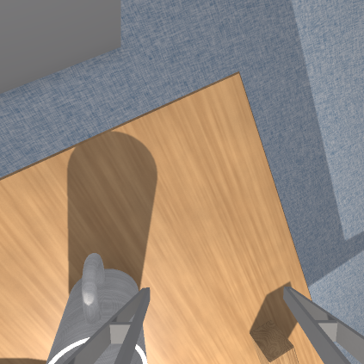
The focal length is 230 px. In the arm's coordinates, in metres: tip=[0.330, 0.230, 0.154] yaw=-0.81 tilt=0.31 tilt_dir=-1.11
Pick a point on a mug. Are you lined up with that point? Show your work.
Mug: at (82, 328)
Spot straight below the gripper: (163, 211)
Offset right in the picture ≈ -0.071 m
Offset up in the picture ≈ -0.056 m
Picture right, in the arm's axes = (cos(yaw), sin(yaw)) = (cos(-0.81), sin(-0.81)) = (0.689, -0.724)
Picture up, in the arm's axes = (-sin(yaw), cos(yaw)) = (0.724, 0.689)
Move = offset right * picture right + offset up * picture up = -0.071 * (0.689, -0.724) + (-0.056) * (0.724, 0.689) = (-0.089, 0.013) m
New position = tip + move = (0.330, 0.230) + (-0.089, 0.013) = (0.241, 0.243) m
Length of the move = sqrt((-0.089)^2 + 0.013^2) = 0.090 m
Lined up (within 0.02 m)? 0.090 >= 0.02, so no
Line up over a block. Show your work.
Block: at (277, 356)
Spot straight below the gripper: (163, 211)
Offset right in the picture ≈ 0.120 m
Offset up in the picture ≈ -0.176 m
Picture right, in the arm's axes = (cos(yaw), sin(yaw)) = (cos(-0.81), sin(-0.81)) = (0.689, -0.724)
Picture up, in the arm's axes = (-sin(yaw), cos(yaw)) = (0.724, 0.689)
Move = offset right * picture right + offset up * picture up = 0.120 * (0.689, -0.724) + (-0.176) * (0.724, 0.689) = (-0.045, -0.208) m
New position = tip + move = (0.330, 0.230) + (-0.045, -0.208) = (0.285, 0.022) m
Length of the move = sqrt((-0.045)^2 + (-0.208)^2) = 0.213 m
Lined up to begin with (within 0.02 m)? 0.213 >= 0.02, so no
